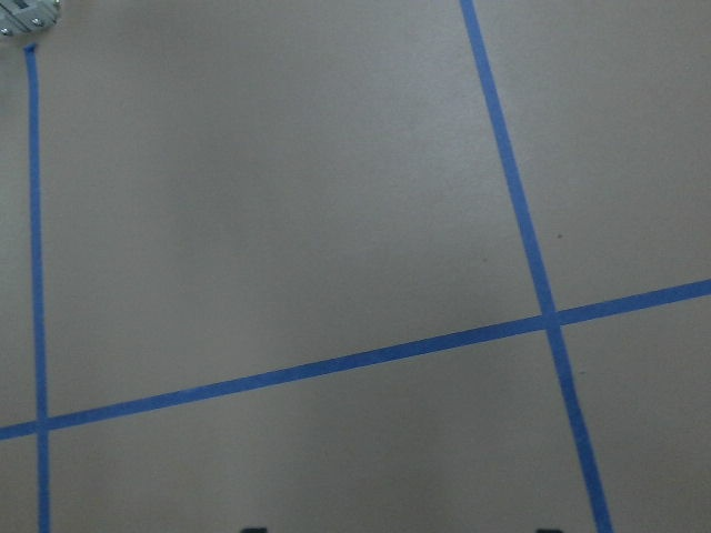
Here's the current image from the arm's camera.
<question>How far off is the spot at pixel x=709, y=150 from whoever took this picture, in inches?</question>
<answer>13.8in or so.</answer>
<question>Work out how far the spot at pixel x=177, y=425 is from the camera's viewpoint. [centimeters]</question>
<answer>35.7cm.</answer>
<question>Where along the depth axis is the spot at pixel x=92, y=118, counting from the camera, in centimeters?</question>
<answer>That's 40.4cm.</answer>
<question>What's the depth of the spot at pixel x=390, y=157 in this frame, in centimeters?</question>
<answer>About 37.3cm.</answer>
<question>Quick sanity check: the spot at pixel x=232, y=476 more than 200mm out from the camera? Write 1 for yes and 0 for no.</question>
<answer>1</answer>
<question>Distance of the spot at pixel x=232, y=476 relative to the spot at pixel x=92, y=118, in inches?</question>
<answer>About 11.6in apart.</answer>
